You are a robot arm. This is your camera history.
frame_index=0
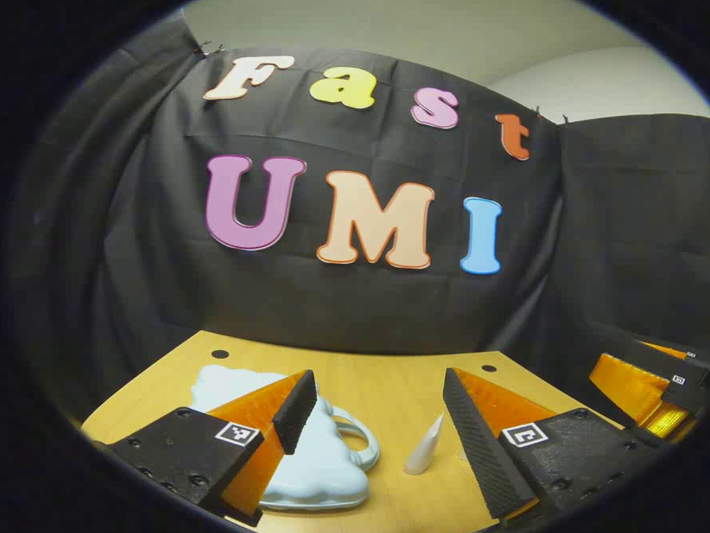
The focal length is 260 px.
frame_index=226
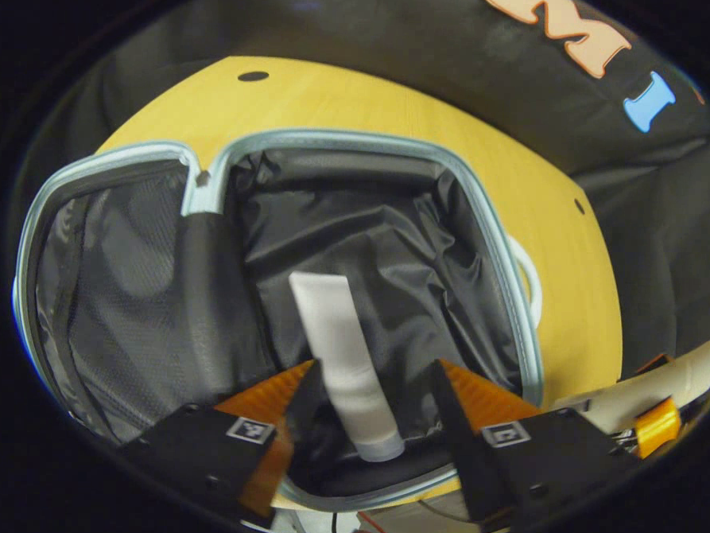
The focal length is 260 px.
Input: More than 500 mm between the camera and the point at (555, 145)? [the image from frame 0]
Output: yep
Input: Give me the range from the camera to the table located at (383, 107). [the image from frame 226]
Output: Looks like 340 mm.
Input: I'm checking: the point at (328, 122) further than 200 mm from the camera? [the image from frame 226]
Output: yep
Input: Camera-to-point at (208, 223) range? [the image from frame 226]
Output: Looks like 129 mm.
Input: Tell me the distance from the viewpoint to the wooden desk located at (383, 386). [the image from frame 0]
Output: About 630 mm from the camera.
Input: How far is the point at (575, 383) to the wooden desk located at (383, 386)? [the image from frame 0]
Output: I'd say 741 mm.
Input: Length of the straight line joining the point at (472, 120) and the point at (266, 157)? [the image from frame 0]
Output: The distance is about 785 mm.
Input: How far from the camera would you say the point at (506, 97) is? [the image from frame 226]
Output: I'd estimate 359 mm.
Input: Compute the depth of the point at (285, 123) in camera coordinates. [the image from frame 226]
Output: Its depth is about 262 mm.
